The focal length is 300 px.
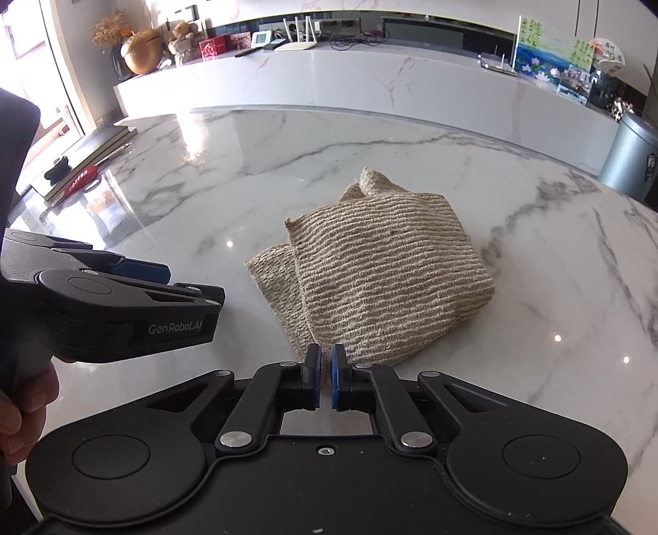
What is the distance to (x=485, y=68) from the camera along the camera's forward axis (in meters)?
0.961

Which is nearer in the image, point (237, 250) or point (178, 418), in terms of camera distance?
point (178, 418)

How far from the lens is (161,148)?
395mm

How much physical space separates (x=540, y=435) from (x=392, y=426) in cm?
3.5

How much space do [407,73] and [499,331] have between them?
1304mm

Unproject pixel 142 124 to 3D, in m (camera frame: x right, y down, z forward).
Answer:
(-0.384, -0.316, 0.496)

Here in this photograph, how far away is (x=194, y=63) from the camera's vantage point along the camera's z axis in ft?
4.576

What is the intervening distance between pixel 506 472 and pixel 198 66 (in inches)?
78.63

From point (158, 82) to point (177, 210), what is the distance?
1.999m

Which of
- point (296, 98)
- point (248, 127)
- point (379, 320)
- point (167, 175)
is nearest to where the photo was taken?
point (379, 320)

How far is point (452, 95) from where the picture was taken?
1.078 metres

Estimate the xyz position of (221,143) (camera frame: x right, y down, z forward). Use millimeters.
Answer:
(-142, -180, 370)

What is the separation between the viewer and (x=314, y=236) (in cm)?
19.3

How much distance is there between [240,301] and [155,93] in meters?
2.203

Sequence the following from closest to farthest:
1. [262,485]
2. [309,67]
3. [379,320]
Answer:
1. [262,485]
2. [379,320]
3. [309,67]

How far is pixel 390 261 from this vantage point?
0.181 meters

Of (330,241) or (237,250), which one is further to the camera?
(237,250)

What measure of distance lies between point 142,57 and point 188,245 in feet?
7.281

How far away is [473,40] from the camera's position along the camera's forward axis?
3.493ft

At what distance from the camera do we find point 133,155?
1.310 ft

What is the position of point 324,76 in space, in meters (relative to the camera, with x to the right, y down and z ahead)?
(-0.012, -0.945, 1.231)

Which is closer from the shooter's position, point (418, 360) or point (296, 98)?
point (418, 360)

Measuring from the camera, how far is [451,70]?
3.259 feet
